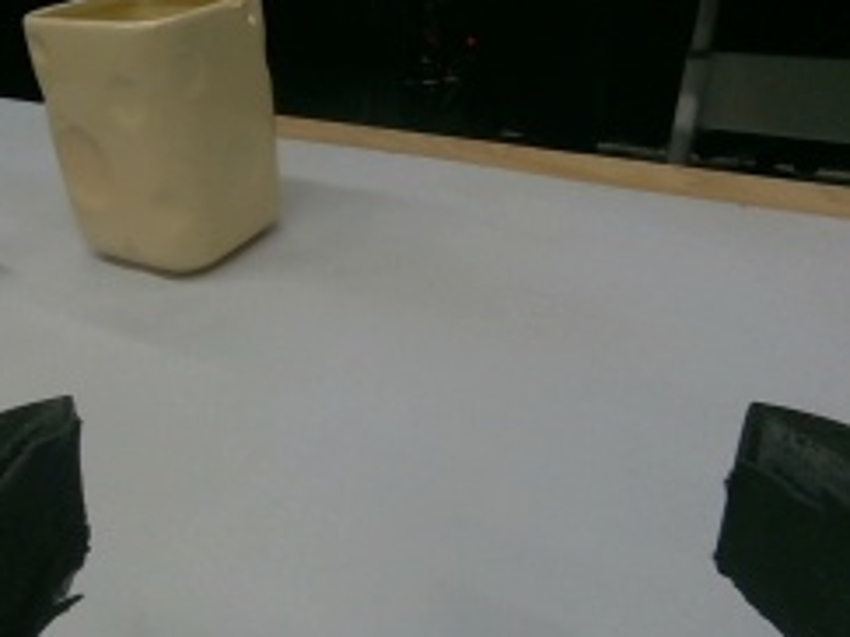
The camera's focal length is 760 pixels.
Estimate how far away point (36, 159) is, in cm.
51.7
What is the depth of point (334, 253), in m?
0.367
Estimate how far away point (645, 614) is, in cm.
19.0
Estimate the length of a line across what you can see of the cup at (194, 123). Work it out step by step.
Actual size ≈ 9.7 cm
Edge pixels: (59, 150), (271, 108)
Apparent size = √((271 - 59)² + (150 - 108)²) = 216 px
